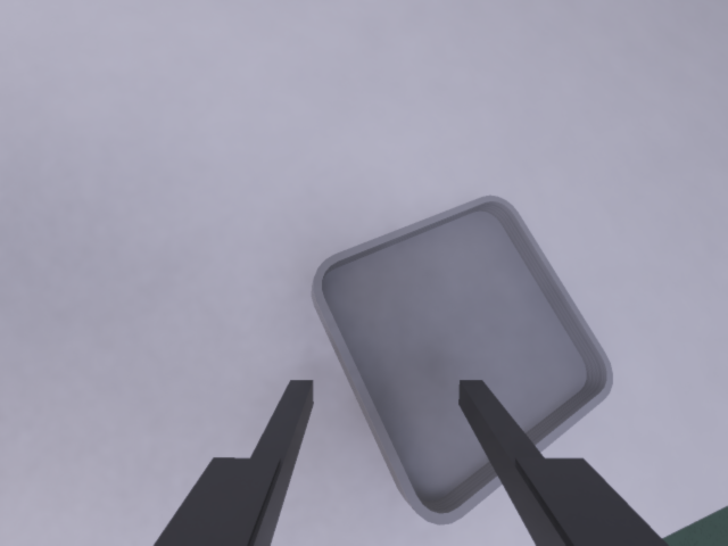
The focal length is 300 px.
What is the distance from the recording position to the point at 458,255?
25.9cm

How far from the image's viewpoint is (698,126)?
0.408 metres

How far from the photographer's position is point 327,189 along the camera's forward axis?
253mm

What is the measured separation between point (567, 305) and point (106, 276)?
0.339 m

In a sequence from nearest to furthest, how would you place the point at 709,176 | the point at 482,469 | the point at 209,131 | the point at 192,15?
the point at 482,469
the point at 209,131
the point at 192,15
the point at 709,176

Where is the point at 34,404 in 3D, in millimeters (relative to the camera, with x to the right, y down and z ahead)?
(-185, 74, 171)

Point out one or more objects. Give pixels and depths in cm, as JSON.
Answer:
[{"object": "tray", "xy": [448, 331], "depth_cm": 23.7}]

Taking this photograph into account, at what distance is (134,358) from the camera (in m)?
0.188

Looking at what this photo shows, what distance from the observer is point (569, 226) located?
302 millimetres

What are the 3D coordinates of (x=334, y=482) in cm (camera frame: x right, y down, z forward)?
(-1.8, 13.3, 19.2)

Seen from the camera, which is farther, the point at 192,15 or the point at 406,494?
the point at 192,15

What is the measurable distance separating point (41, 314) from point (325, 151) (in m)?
0.222

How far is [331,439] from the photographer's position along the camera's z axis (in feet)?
0.653

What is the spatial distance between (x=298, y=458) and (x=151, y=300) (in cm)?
13.9

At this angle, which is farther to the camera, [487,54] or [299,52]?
[487,54]

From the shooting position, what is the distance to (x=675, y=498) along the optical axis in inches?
9.53

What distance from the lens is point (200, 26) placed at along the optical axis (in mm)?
272

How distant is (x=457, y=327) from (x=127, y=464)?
0.748 ft
